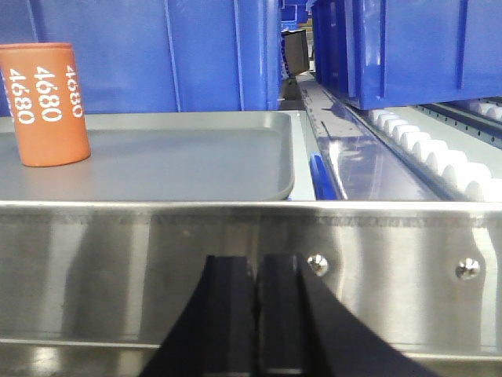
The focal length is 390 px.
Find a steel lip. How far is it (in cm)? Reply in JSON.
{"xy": [118, 268], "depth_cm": 17.1}
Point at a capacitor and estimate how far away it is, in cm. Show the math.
Pixel: (46, 104)
Edge pixels: (34, 43), (55, 166)
Span in the image = √((55 − 34)² + (166 − 43)²) = 125 px
Real span ≈ 8.2 cm
Distance = focal length × real span / span in the image = 390 × 8.2 / 125 = 25.6 cm
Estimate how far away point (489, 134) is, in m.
0.45
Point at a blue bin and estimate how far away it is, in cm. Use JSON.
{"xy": [408, 47], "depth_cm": 47.8}
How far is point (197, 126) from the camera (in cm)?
38.8
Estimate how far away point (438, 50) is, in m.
0.48
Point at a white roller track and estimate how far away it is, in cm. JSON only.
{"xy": [439, 157], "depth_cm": 28.9}
